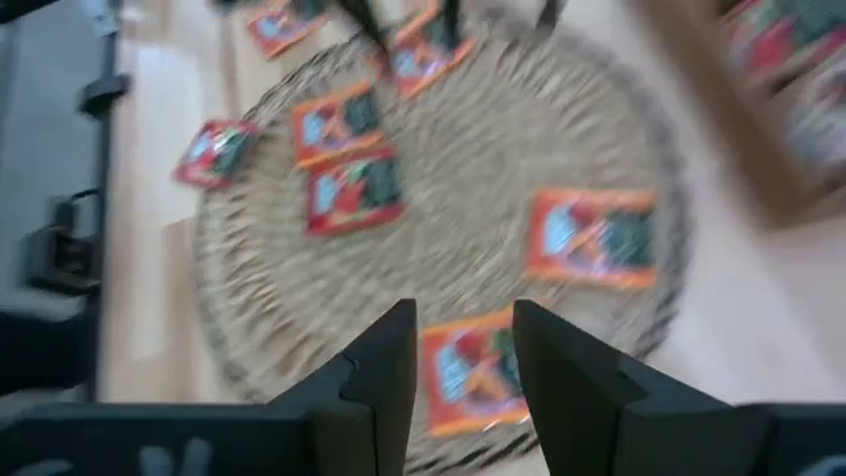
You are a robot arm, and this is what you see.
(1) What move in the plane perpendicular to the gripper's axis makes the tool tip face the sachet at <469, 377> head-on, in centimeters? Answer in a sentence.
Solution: The planar move that aligns the end effector with the sachet at <469, 377> is 1.6 cm to the right and 11.2 cm down.
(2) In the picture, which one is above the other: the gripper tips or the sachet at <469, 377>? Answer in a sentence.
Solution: The gripper tips appear above the sachet at <469, 377> in the picture.
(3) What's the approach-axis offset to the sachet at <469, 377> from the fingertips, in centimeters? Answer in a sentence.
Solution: Along the tool axis, the sachet at <469, 377> sits beyond the tool tip by 11.7 cm.
